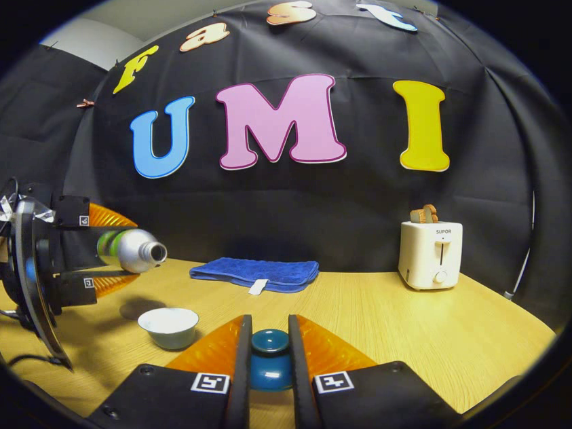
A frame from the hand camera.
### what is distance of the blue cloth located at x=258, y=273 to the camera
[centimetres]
Approx. 56.5 cm.

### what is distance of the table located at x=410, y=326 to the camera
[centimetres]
Approx. 24.6 cm.

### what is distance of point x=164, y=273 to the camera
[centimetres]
Approx. 60.2 cm.

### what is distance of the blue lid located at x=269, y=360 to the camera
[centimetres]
Approx. 9.0 cm.

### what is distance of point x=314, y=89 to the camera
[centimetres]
Approx. 51.8 cm.

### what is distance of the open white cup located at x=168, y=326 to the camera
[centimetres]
Approx. 21.7 cm.

